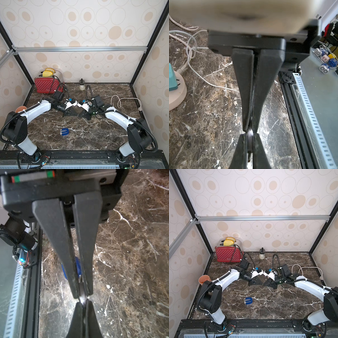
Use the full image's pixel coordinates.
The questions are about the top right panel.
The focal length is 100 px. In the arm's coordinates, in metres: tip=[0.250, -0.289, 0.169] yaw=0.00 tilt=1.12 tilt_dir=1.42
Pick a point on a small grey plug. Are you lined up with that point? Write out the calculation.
Small grey plug: at (249, 136)
Going straight down, the gripper lands at: (249, 137)
Offset right in the picture ≈ 0.000 m
Offset up in the picture ≈ 0.000 m
Picture right, in the arm's axes = (cos(yaw), sin(yaw)) = (cos(0.00), sin(0.00)) = (1.000, 0.000)
Picture up, in the arm's axes = (-sin(yaw), cos(yaw)) = (0.000, 1.000)
Move = offset right · picture right + offset up · picture up = 0.000 · (1.000, 0.000) + 0.000 · (0.000, 1.000) = (0.000, 0.000) m
Target = tip + move = (0.250, -0.289) + (0.000, 0.000) = (0.250, -0.289) m
Length of the move = √(0.000² + 0.000²) = 0.000 m
Lined up (within 0.02 m)? 0.000 < 0.02, so yes
